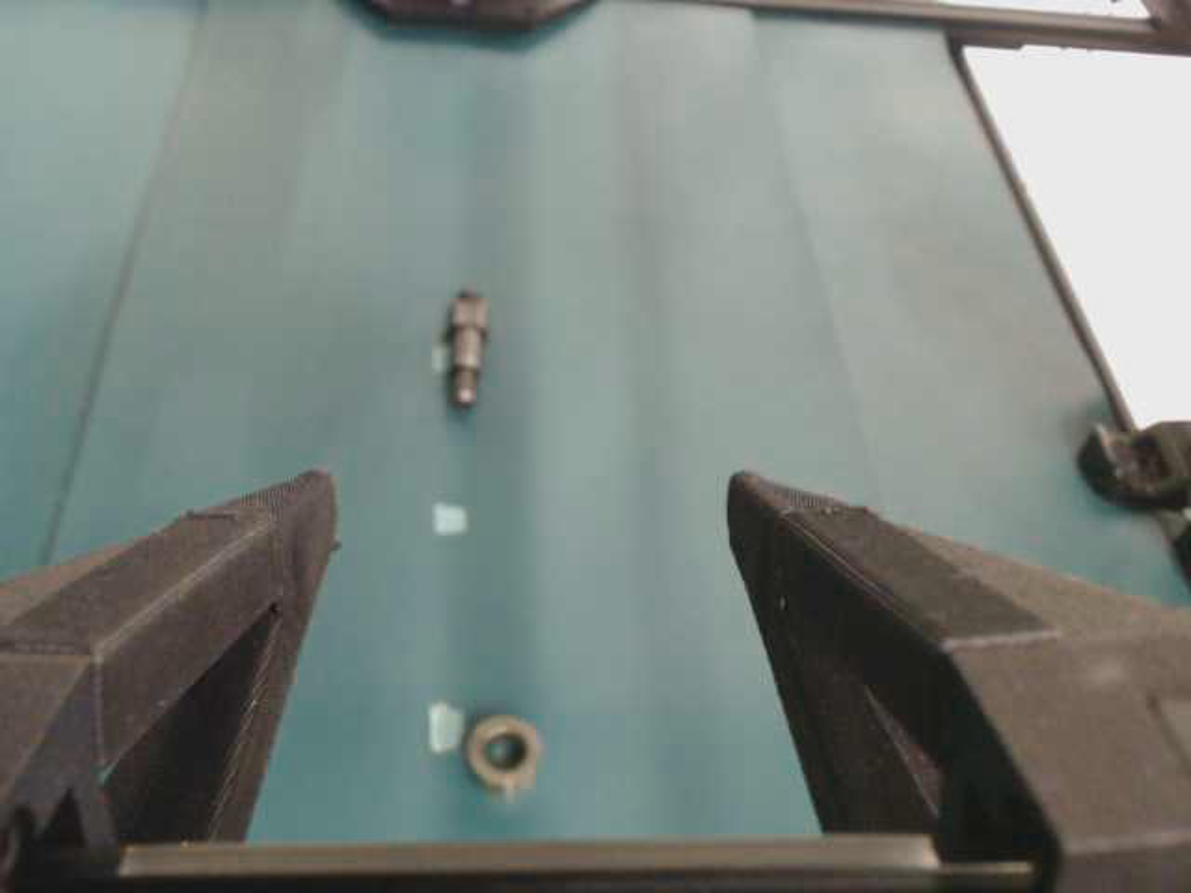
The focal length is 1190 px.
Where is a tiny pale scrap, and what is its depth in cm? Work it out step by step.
Position in the image: (443, 726)
Opposite edges: (445, 702), (445, 754)
Span in the image = 754 - 702 = 52 px
Physical span ≈ 1.8 cm
Distance from the camera = focal length · physical span / span in the image = 1190 · 1.8 / 52 = 41.2 cm
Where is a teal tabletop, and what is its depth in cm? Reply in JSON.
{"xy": [745, 279], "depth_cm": 56.3}
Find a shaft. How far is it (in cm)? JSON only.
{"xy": [464, 348], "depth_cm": 49.8}
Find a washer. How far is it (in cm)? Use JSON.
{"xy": [501, 752], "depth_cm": 39.4}
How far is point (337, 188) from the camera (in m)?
0.575
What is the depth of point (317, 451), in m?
0.471
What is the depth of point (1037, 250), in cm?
60.8
